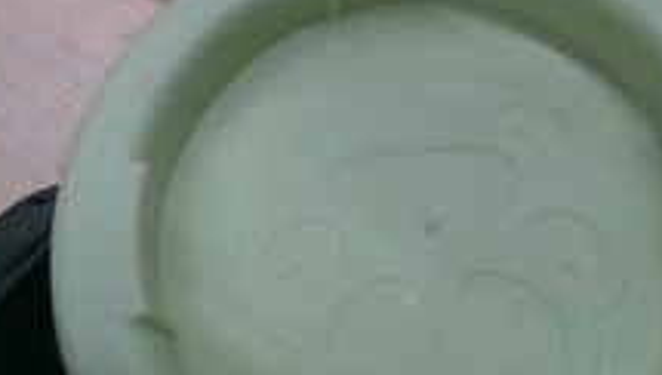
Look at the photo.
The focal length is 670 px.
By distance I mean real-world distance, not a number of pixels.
**What's the length of the vector from pixel (189, 99) to pixel (448, 293)?**
3.5 centimeters.

**How far into the scene is pixel (371, 219), counting from the camera?**
7.3 centimeters.

**Can you tell how far the green cup @ (435, 235) is from the camera?**
7.2 centimeters.

**Compute the depth of pixel (247, 268) in camera coordinates.**
7.1 centimeters.

**Find the depth of pixel (448, 293).**
7.0 centimeters.

